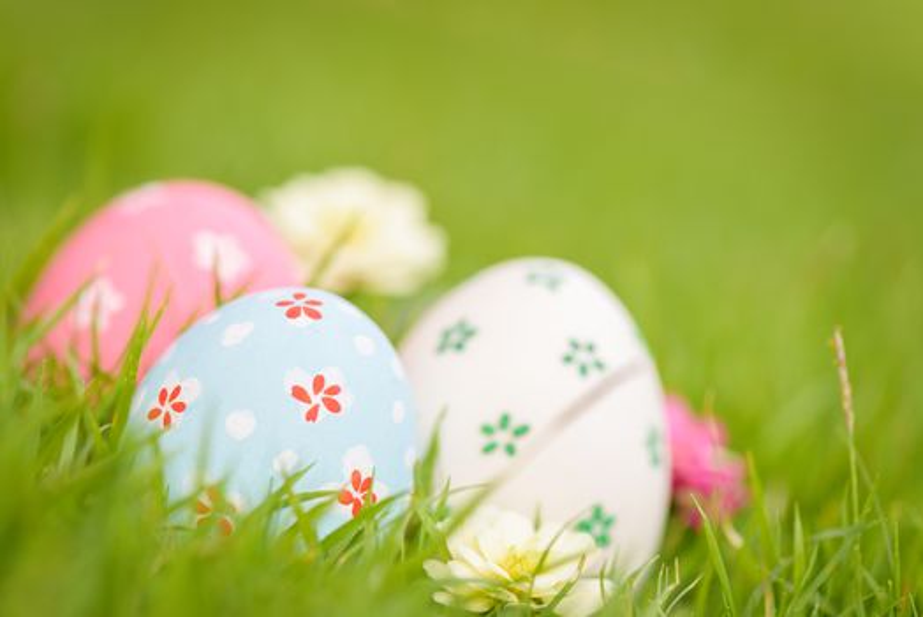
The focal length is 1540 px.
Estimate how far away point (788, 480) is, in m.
0.299
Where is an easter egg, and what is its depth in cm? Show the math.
Location: (548, 401)
Opposite edges: (457, 288), (657, 545)
Size in the image = sqrt((657 - 457)**2 + (545 - 288)**2) = 326 px
Physical size ~ 5.3 cm
Distance = focal length * physical size / size in the image = 1540 * 5.3 / 326 = 25.0 cm
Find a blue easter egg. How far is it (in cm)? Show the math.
Location: (282, 408)
Opposite edges: (134, 404), (413, 408)
Size in the image = sqrt((413 - 134)**2 + (408 - 404)**2) = 279 px
Physical size ~ 4.0 cm
Distance = focal length * physical size / size in the image = 1540 * 4.0 / 279 = 22.1 cm
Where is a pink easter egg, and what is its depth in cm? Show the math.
Location: (155, 268)
Opposite edges: (29, 318), (265, 223)
Size in the image = sqrt((265 - 29)**2 + (318 - 223)**2) = 254 px
Physical size ~ 4.3 cm
Distance = focal length * physical size / size in the image = 1540 * 4.3 / 254 = 26.1 cm
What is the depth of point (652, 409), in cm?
25.5
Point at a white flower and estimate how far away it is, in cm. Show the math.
Location: (358, 231)
Opposite edges: (263, 198), (443, 261)
Size in the image = sqrt((443 - 263)**2 + (261 - 198)**2) = 191 px
Physical size ~ 3.8 cm
Distance = focal length * physical size / size in the image = 1540 * 3.8 / 191 = 30.6 cm
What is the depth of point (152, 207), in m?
0.269
